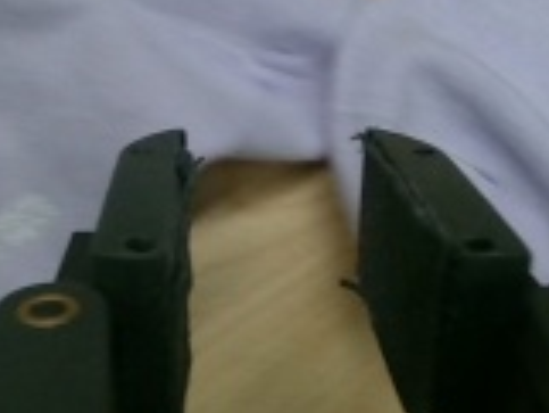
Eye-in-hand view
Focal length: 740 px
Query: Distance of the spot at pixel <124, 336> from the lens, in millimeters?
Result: 76 mm
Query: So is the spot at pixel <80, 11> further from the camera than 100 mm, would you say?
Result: yes
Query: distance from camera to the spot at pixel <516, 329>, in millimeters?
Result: 78 mm
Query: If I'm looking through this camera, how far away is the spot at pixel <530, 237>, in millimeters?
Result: 142 mm
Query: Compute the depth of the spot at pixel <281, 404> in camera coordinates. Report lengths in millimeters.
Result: 132 mm
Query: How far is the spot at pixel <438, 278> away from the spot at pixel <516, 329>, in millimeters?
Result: 9 mm
